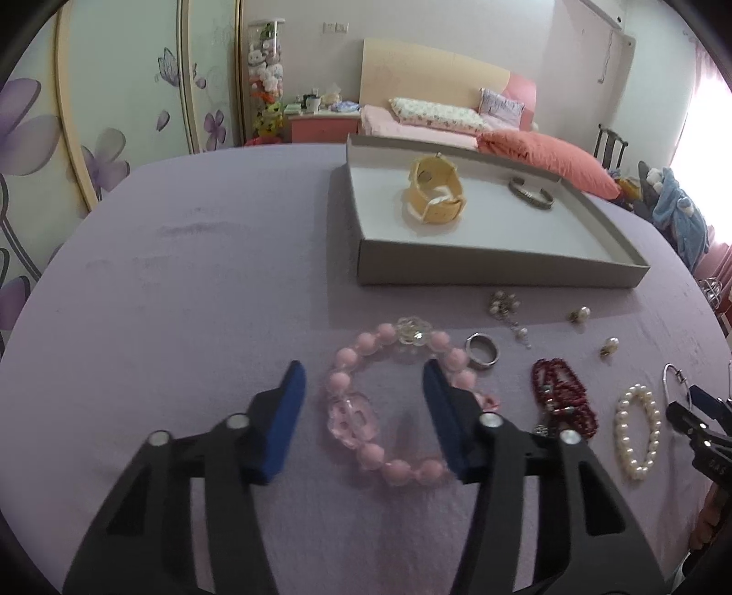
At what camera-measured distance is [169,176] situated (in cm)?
27.8

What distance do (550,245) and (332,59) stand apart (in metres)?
2.08

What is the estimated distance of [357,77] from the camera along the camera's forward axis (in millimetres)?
1567

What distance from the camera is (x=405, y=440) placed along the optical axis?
0.380 ft

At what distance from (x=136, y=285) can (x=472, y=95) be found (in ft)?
7.82

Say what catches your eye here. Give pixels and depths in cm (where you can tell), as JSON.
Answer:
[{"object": "pink bead bracelet", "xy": [394, 403]}, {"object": "bench", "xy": [183, 321], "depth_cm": 14.5}]

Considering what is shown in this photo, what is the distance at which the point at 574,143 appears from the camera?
1.95 meters

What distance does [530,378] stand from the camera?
0.459ft

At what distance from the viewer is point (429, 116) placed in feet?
4.71

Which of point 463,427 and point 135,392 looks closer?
point 463,427

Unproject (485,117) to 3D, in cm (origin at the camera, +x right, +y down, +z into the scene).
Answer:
(90.0, -135.7, 164.3)

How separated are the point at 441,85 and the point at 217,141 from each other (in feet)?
5.28

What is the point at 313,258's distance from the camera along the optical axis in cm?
18.9

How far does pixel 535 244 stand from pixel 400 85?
2019 mm

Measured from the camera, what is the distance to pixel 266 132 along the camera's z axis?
1.63m

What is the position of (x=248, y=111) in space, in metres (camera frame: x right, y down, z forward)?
(-0.830, -1.332, 1.548)

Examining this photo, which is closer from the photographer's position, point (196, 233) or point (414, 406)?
point (414, 406)

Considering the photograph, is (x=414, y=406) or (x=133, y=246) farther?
(x=133, y=246)
